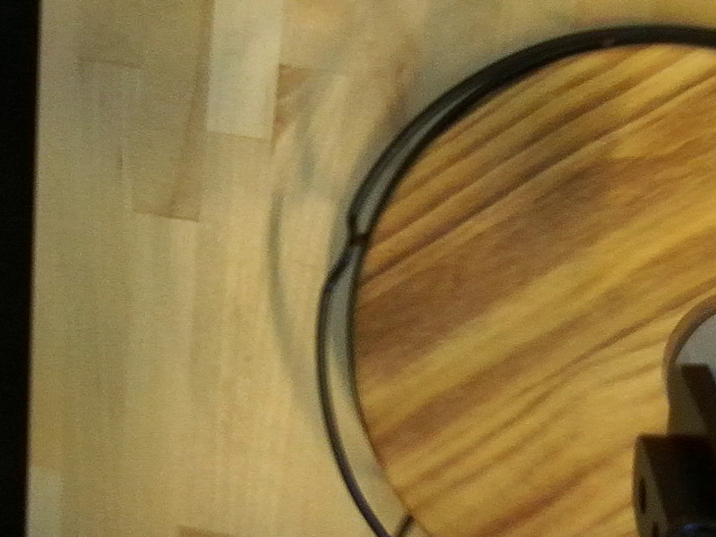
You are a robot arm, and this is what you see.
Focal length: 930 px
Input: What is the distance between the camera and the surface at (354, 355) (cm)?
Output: ~36.7 cm.
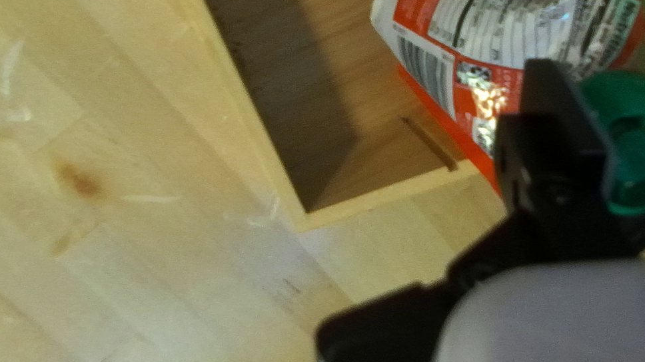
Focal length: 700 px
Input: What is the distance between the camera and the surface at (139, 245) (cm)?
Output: ~33.0 cm.
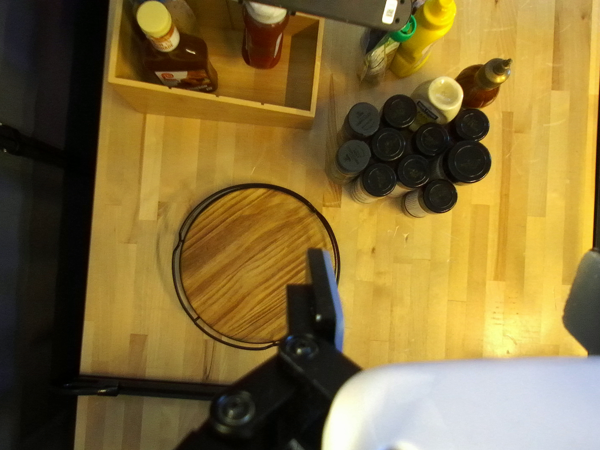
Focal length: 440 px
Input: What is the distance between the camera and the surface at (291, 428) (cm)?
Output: ~10.3 cm.
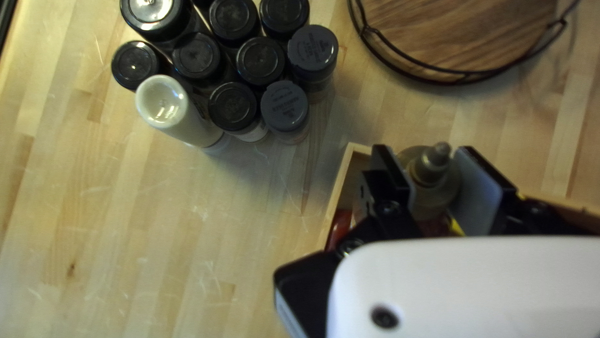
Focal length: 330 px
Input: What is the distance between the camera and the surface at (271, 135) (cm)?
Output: ~38.8 cm.
